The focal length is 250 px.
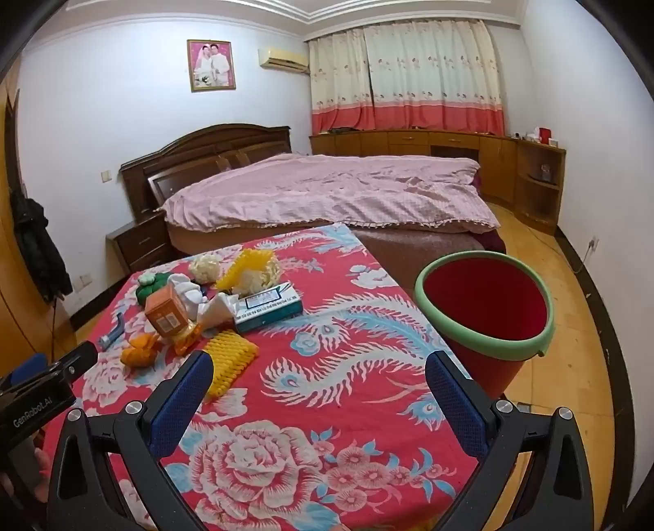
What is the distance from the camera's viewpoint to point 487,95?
191.9cm

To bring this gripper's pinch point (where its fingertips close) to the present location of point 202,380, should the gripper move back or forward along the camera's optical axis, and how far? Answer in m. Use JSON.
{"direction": "back", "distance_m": 0.032}

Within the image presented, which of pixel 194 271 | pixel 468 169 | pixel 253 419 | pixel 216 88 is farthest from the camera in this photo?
pixel 216 88

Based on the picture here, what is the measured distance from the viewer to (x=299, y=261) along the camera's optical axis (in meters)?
0.451

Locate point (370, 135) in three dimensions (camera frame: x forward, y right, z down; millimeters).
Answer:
(2817, 619, -1837)

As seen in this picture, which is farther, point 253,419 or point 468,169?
point 468,169

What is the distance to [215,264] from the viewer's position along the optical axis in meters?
0.414

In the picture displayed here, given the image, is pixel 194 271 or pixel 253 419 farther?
pixel 194 271

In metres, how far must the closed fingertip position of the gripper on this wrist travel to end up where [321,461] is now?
0.109

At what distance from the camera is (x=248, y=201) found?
3.975ft

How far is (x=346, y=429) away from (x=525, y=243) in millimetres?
2095

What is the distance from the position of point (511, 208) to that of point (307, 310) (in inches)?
108.05

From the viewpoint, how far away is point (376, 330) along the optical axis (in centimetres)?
28.0

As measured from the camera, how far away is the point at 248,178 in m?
1.811

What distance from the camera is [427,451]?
0.151 m

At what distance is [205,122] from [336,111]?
1892mm

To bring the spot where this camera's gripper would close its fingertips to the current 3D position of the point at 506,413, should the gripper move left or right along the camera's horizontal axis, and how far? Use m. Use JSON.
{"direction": "right", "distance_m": 0.058}

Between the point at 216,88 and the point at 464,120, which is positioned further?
the point at 464,120

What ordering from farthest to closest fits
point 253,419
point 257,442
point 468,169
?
point 468,169, point 253,419, point 257,442

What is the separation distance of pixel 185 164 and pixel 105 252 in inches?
40.36

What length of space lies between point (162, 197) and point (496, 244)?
2140 mm

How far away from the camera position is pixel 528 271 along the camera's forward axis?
0.338 m

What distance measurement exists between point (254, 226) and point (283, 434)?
98.8 cm

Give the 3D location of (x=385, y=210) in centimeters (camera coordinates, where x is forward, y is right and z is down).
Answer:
(81.4, 21.5, -23.5)

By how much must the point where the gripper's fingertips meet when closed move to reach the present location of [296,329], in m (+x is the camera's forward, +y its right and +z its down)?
(0.170, -0.031, 0.024)

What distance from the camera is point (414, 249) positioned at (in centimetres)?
73.7

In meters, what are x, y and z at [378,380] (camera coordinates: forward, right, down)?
(0.222, 0.054, 0.095)
